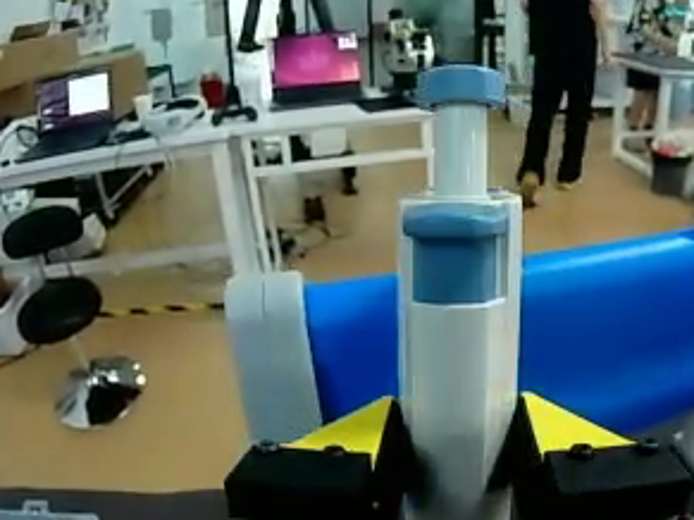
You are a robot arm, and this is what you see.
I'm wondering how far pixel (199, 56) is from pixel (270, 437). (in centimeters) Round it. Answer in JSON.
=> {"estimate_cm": 579}
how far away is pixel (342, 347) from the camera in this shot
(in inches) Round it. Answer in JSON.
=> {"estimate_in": 5}
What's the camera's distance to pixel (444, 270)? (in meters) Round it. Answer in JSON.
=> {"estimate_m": 0.09}
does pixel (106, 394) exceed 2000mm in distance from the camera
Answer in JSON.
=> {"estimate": false}
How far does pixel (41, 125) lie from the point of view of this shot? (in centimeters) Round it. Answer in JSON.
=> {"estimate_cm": 166}
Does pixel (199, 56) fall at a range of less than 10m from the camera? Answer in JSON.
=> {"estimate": true}
